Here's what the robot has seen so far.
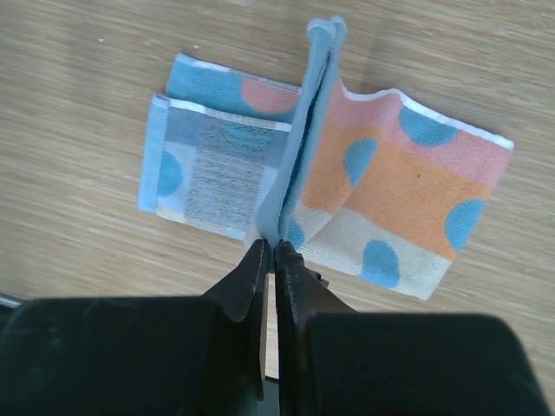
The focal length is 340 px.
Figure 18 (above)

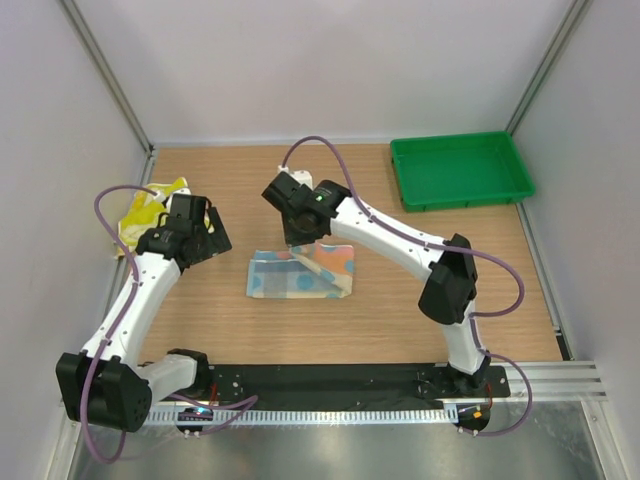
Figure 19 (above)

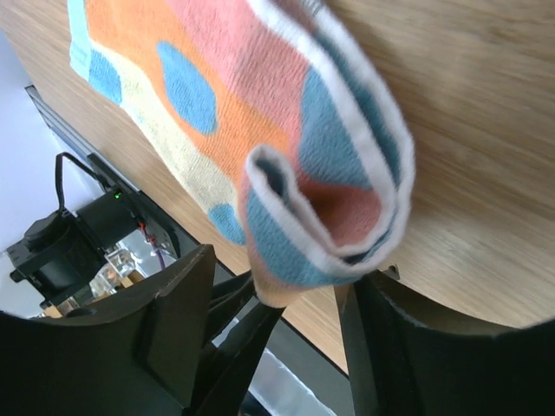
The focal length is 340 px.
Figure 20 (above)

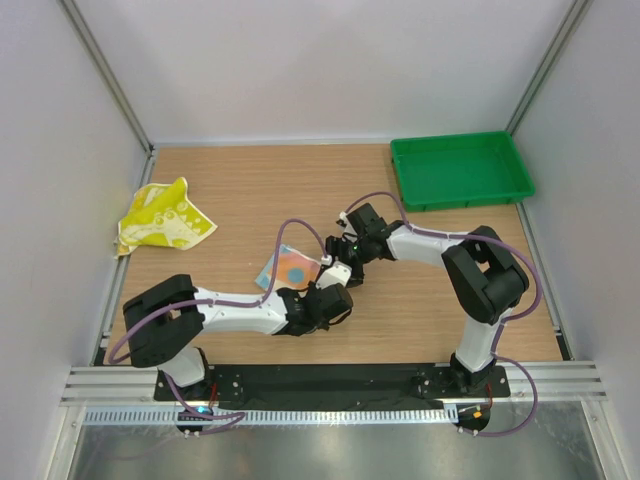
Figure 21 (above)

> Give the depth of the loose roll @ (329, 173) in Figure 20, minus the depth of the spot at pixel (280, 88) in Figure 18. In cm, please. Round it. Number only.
-15
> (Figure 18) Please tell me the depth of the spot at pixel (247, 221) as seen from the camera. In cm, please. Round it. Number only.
31
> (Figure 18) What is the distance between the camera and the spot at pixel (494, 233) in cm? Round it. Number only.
29
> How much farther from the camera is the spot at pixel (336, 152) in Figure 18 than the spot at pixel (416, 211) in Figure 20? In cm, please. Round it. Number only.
14
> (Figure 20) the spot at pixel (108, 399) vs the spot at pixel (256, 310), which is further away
spot at pixel (256, 310)
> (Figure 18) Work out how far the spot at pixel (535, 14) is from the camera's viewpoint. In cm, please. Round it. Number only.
23
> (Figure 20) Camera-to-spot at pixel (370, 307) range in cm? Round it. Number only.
9
